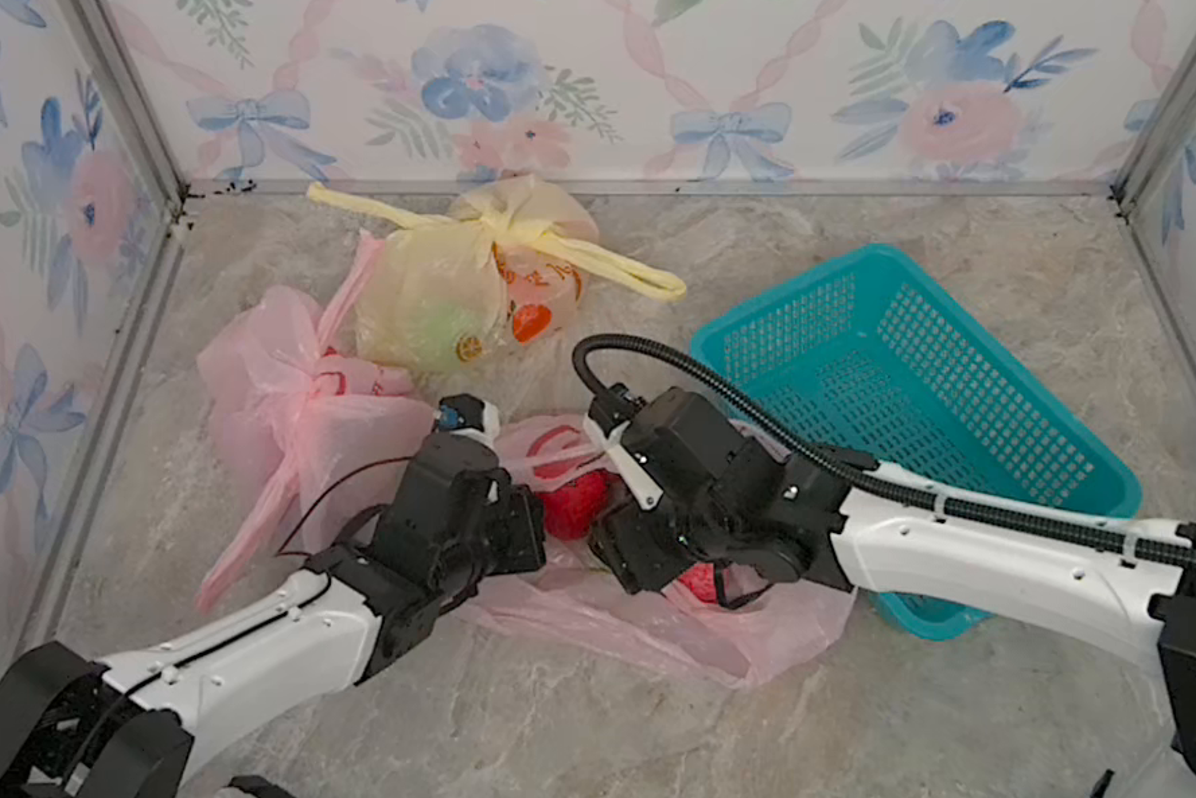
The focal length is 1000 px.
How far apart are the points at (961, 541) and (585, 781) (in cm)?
43.0
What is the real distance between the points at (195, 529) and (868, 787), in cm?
64.2
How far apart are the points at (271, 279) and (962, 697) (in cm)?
82.9
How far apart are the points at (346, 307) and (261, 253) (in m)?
0.269
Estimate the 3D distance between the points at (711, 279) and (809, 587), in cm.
57.7
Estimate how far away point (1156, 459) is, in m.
1.003
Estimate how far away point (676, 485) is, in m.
0.667
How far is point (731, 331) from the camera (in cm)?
99.1
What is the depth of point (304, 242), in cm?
118.2
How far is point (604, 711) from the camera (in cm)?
85.1
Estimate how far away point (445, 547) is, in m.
0.693
